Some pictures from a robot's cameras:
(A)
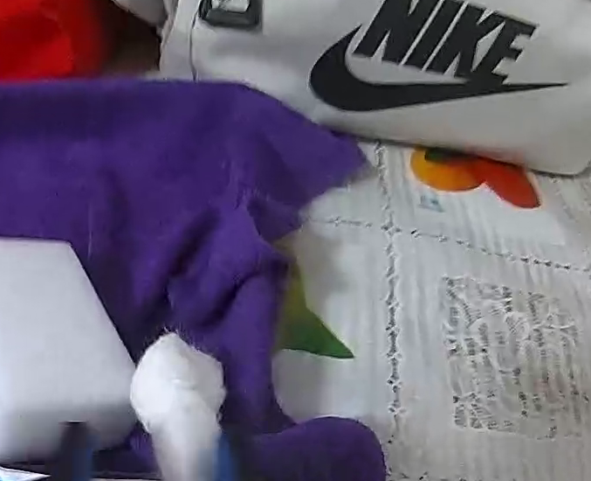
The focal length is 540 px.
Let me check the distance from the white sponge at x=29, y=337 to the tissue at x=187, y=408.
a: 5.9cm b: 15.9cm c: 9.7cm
a: 5.9cm
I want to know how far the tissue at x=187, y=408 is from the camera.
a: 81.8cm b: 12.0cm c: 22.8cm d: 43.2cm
b: 12.0cm
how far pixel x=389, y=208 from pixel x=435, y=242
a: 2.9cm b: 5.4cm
a: 2.9cm
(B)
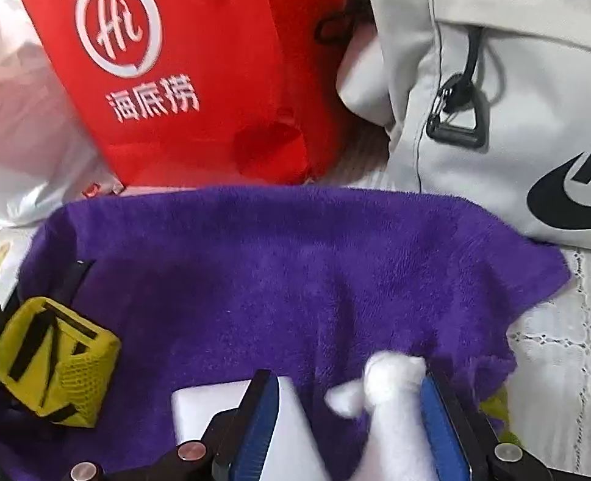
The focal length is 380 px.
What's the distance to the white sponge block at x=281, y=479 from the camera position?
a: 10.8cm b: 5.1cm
a: 10.8cm
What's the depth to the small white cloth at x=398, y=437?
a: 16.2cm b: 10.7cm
b: 10.7cm
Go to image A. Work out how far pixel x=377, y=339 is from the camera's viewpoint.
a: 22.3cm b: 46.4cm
a: 22.3cm
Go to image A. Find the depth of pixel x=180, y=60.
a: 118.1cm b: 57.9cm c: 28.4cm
c: 28.4cm
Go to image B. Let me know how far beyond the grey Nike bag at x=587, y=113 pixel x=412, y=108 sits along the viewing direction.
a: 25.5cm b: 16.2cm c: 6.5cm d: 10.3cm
c: 6.5cm
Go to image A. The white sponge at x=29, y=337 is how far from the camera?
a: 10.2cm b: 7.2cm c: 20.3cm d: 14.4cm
d: 14.4cm
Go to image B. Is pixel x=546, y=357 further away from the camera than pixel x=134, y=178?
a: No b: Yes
a: No
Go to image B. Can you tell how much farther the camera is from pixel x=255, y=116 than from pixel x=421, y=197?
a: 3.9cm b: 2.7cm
a: 3.9cm
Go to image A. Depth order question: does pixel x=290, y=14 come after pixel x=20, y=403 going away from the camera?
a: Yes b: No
a: Yes
